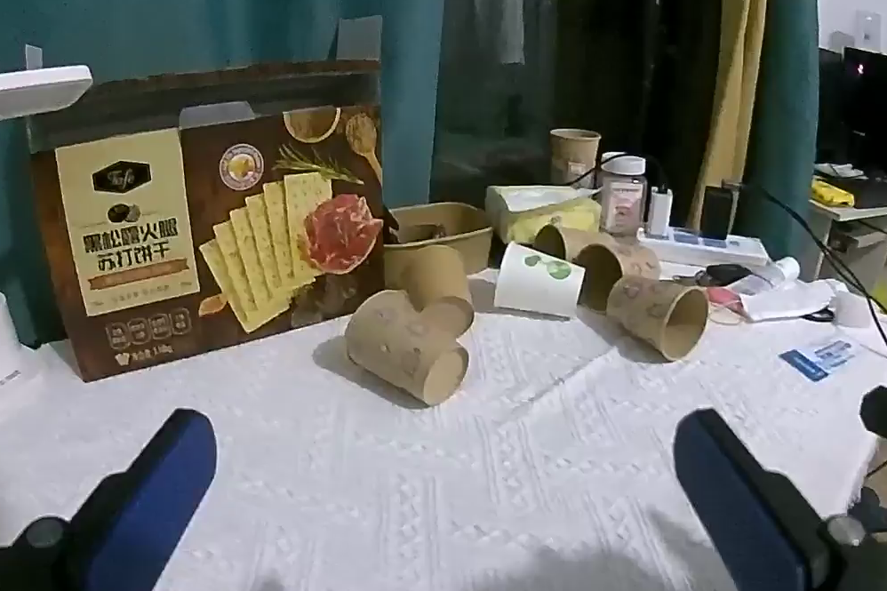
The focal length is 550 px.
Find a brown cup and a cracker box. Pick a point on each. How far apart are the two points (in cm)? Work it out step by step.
Brown cup: at (659, 313), depth ≈ 48.3 cm
Cracker box: at (209, 212), depth ≈ 46.0 cm
Difference across the image ≈ 42.3 cm
Depth difference = 48.3 − 46.0 = 2.3 cm
Straight-line distance = √(difference across the image² + depth difference²) = √(42.3² + 2.3²) = 42.4 cm
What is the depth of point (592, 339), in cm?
54.3
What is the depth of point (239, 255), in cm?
49.2
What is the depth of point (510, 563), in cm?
29.5
